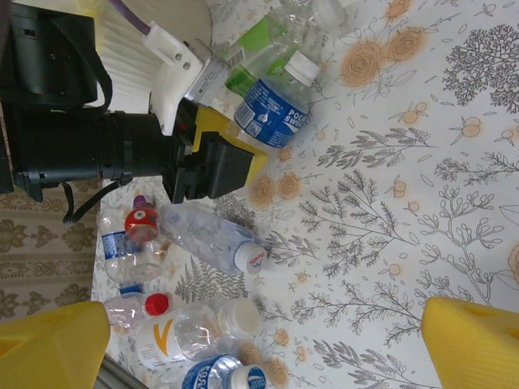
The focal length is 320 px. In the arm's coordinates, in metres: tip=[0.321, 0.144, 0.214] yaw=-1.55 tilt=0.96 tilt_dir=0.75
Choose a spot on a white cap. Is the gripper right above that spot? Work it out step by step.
White cap: at (300, 66)
Where the gripper would land: (447, 279)
Error right in the picture ≈ -0.095 m
Error up in the picture ≈ 0.204 m
Picture right, in the arm's axes = (cos(yaw), sin(yaw)) = (cos(-1.55), sin(-1.55)) = (0.021, -1.000)
Picture up, in the arm's axes = (-sin(yaw), cos(yaw)) = (1.000, 0.021)
Move = error right × picture right + error up × picture up = -0.095 × (0.021, -1.000) + 0.204 × (1.000, 0.021) = (0.202, 0.099) m
Target = tip + move = (0.321, 0.144) + (0.202, 0.099) = (0.523, 0.243) m
Distance to move = √(0.202² + 0.099²) = 0.225 m
Lined up (within 0.02 m)? 0.225 ≥ 0.02, so no
